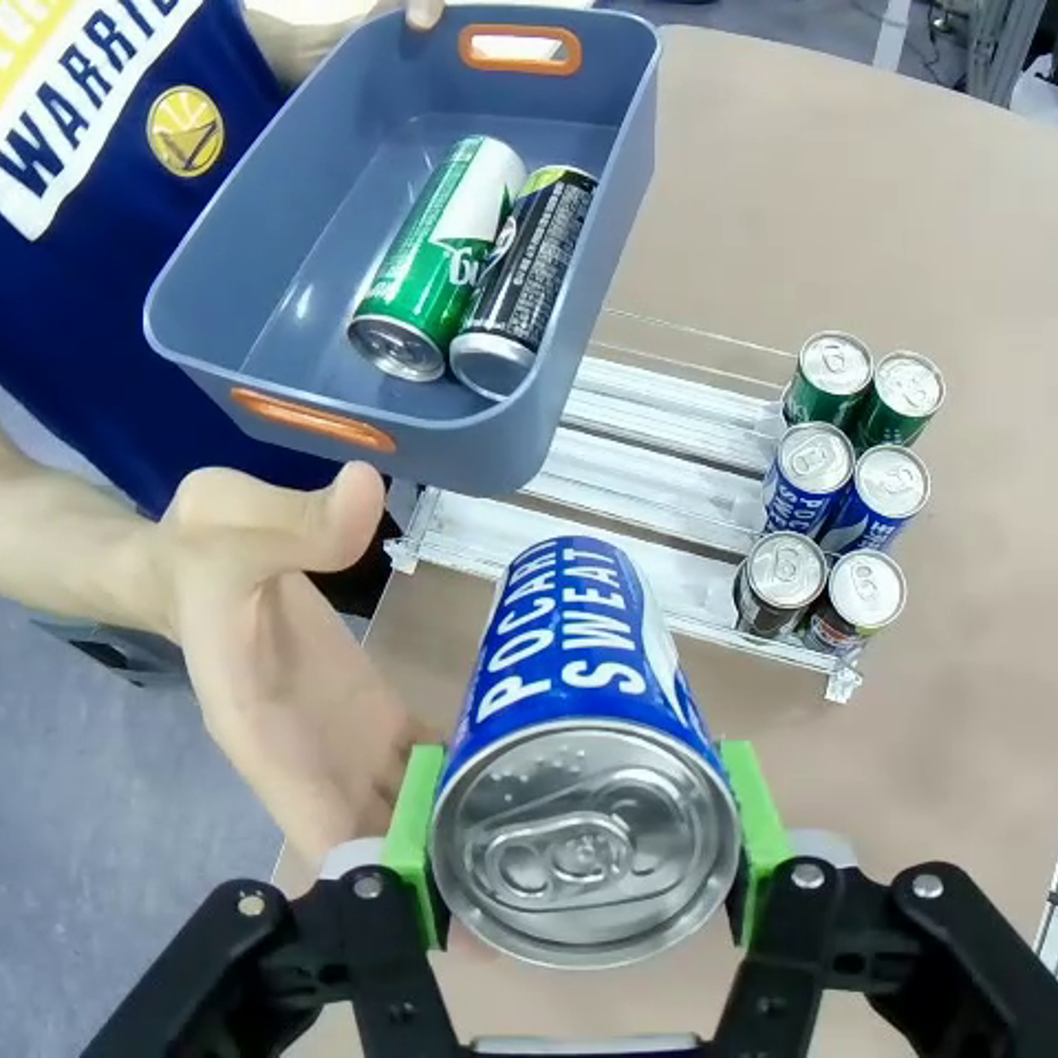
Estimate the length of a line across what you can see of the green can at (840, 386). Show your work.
Actual span ≈ 5.0 cm
Edges: (796, 372), (865, 395)
Apparent span = √((865 − 796)² + (395 − 372)²) = 73 px
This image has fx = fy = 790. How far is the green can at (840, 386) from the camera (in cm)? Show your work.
Distance = focal length × actual span / apparent span = 790 × 5.0 / 73 = 54.1 cm
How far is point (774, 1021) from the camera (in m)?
0.08
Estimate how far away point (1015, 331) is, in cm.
68.1
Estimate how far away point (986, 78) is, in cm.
153.6
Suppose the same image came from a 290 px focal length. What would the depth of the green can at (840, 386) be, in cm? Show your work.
Distance = focal length × actual span / apparent span = 290 × 5.0 / 73 = 19.9 cm
